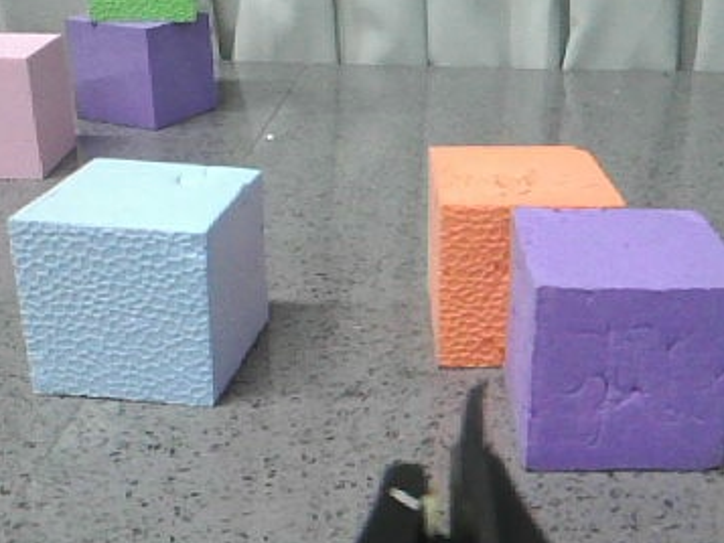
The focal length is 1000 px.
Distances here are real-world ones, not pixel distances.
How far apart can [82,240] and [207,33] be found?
1.162ft

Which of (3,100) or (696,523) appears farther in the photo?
(3,100)

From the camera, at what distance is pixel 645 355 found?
26.5cm

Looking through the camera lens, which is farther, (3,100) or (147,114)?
(147,114)

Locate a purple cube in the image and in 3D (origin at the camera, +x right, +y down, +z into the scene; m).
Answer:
(627, 335), at (0.071, 0.017, 0.263)

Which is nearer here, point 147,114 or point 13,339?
point 13,339

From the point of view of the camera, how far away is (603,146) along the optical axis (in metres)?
0.569

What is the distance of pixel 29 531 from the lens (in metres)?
0.265

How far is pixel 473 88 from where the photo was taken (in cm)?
70.1

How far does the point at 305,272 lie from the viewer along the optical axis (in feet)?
1.352

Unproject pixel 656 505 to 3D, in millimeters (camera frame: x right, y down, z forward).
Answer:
(80, 63, 267)

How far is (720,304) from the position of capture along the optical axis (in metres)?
0.258

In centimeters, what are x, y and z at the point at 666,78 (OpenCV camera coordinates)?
(22.5, -14.3, 72.6)

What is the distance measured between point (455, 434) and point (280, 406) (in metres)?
0.057

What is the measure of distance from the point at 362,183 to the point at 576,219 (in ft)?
0.740

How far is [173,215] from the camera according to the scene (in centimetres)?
30.8

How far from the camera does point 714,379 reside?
0.877ft

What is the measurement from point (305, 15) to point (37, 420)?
51.2cm
